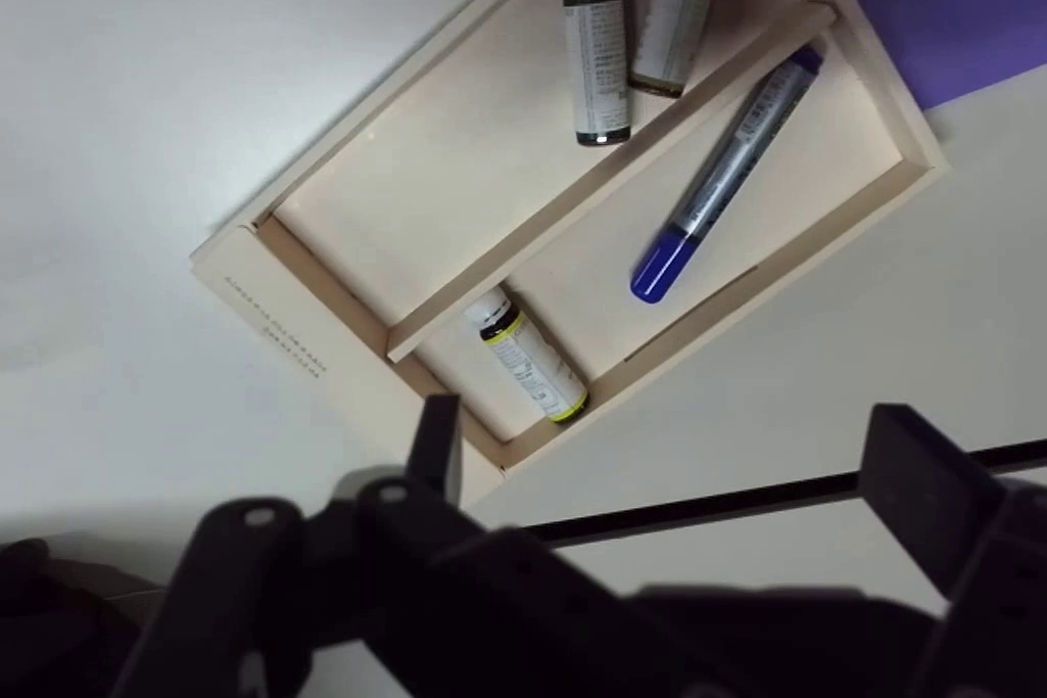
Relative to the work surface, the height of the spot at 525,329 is 2.1 cm.
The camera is 34.8 cm above the work surface.
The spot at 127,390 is 0.0 cm above the work surface.
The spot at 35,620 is 3.9 cm above the work surface.
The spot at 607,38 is 2.6 cm above the work surface.
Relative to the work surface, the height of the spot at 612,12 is 2.6 cm.
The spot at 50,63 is 0.0 cm above the work surface.
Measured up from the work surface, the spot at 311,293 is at 2.9 cm.
